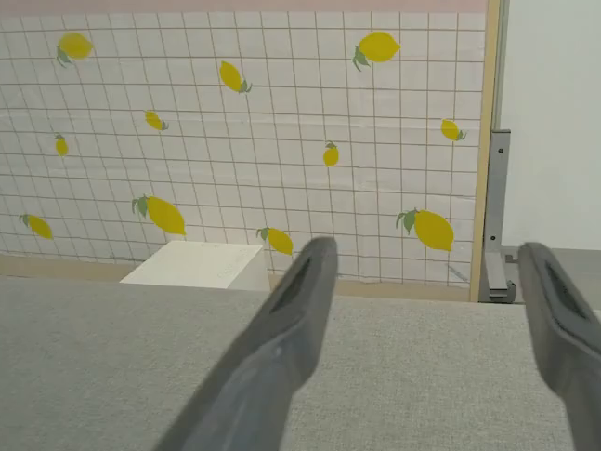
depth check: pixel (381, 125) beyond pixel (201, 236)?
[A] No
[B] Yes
A
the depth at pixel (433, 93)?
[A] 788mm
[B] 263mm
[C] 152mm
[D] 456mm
A
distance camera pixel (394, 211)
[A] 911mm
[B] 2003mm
A
